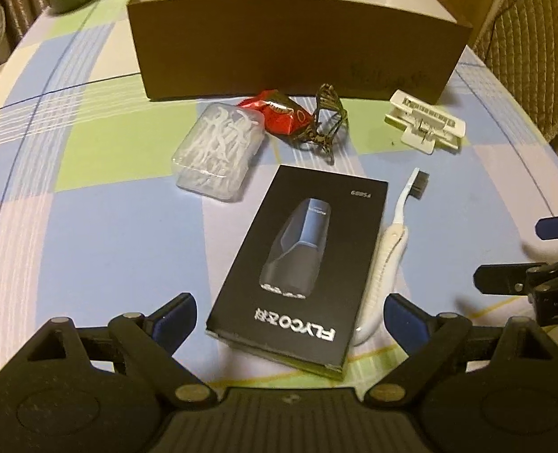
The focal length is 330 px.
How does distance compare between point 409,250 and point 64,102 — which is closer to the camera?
point 409,250

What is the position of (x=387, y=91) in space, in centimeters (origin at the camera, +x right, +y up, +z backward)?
(12.1, 15.0, -33.6)

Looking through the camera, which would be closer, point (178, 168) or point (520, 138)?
point (178, 168)

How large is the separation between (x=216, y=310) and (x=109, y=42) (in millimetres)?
433

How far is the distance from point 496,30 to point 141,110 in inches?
39.13

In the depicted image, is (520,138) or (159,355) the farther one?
(520,138)

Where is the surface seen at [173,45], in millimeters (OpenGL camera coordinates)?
(-101, 169, -268)

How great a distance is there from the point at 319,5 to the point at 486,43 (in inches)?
34.21

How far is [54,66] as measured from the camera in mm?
359

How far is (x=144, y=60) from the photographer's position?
279mm

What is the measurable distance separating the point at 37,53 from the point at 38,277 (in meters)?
0.408

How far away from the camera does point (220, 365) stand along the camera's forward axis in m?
0.202

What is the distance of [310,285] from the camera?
18.0 cm

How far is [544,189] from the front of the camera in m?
0.301

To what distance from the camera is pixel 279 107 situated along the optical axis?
0.292 metres

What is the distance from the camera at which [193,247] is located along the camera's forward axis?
246 mm

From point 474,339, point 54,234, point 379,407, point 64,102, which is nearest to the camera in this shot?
point 379,407

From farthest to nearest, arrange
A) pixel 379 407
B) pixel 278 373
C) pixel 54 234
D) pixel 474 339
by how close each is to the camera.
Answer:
pixel 54 234, pixel 278 373, pixel 474 339, pixel 379 407

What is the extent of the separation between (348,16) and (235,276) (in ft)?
0.799

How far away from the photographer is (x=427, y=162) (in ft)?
0.999

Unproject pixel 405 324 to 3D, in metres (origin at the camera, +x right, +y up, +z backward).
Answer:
(0.046, -0.036, -0.111)

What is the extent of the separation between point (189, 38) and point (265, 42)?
0.071 m

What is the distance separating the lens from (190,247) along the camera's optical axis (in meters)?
0.246
